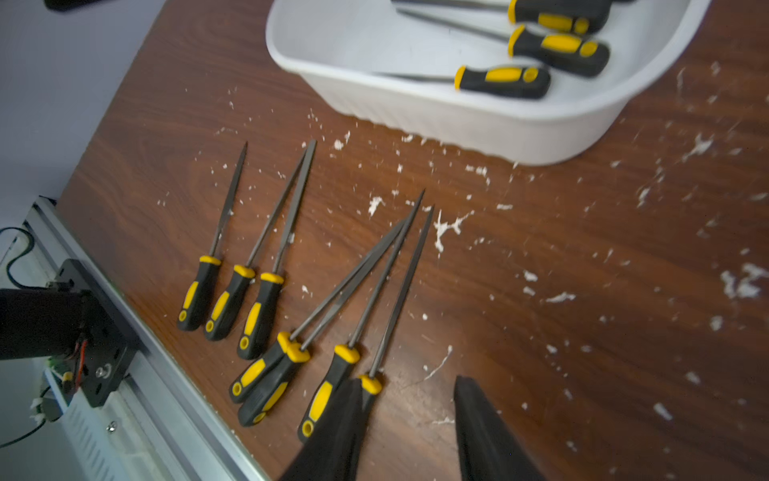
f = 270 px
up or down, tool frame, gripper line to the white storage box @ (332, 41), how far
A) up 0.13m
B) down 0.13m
A
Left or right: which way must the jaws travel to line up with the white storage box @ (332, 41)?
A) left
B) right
A
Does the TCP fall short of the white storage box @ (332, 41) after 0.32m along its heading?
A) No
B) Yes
A
